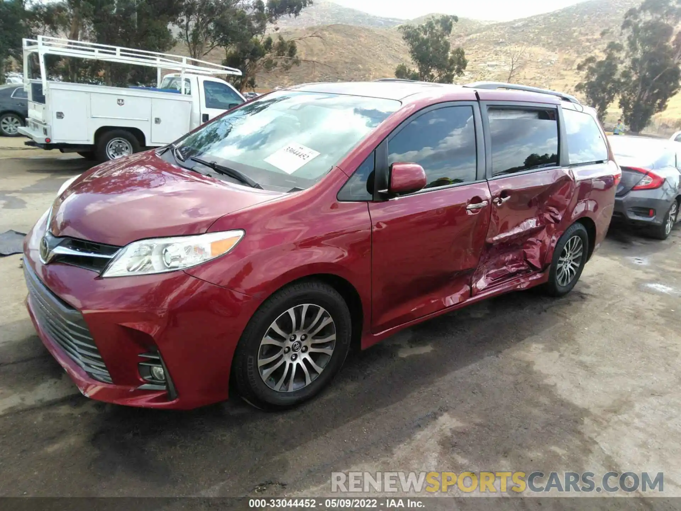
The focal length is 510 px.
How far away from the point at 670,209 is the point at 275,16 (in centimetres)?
2663

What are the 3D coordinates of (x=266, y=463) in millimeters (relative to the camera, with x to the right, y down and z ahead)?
(-369, 1039, 2533)

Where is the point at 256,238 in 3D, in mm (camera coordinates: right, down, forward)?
(-416, -82, 2529)

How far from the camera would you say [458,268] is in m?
3.59

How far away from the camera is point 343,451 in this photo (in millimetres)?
2666

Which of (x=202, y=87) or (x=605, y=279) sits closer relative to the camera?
(x=605, y=279)

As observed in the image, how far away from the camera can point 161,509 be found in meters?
2.21

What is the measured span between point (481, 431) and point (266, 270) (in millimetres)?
1564

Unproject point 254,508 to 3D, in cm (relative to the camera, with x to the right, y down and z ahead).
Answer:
(-39, 113, 227)

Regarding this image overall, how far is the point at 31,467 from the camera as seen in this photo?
238cm

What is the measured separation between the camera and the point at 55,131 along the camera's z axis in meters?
8.85

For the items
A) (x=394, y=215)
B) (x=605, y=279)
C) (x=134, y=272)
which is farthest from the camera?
(x=605, y=279)

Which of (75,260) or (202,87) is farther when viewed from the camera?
(202,87)

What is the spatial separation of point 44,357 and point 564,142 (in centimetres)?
440

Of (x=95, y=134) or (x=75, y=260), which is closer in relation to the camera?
(x=75, y=260)

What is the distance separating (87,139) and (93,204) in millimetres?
7461

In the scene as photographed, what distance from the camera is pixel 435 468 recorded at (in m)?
2.62

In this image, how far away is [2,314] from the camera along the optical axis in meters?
3.72

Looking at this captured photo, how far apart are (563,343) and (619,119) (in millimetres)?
39454

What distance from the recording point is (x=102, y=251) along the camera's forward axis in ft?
8.12

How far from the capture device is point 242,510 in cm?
225

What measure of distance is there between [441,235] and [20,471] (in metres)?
2.63

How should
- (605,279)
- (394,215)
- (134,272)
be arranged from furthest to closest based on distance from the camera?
1. (605,279)
2. (394,215)
3. (134,272)
